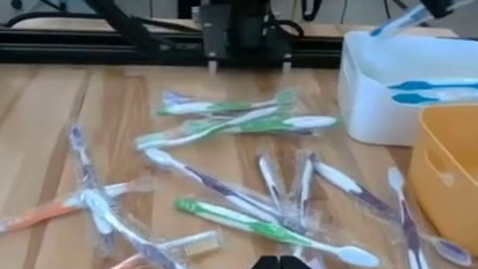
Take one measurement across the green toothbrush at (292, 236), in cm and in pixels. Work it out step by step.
Actual span ≈ 18.5 cm
Endpoints: (176, 201), (379, 263)
Span in pixels = √((379 - 176)² + (263 - 201)²) = 212 px
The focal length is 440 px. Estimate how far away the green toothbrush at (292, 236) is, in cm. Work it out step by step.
Distance = focal length × actual span / span in pixels = 440 × 18.5 / 212 = 38.4 cm
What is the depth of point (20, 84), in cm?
55.6
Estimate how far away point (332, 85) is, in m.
0.613
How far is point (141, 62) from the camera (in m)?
0.618
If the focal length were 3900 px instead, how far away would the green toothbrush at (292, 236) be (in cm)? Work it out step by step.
Distance = focal length × actual span / span in pixels = 3900 × 18.5 / 212 = 340.3 cm
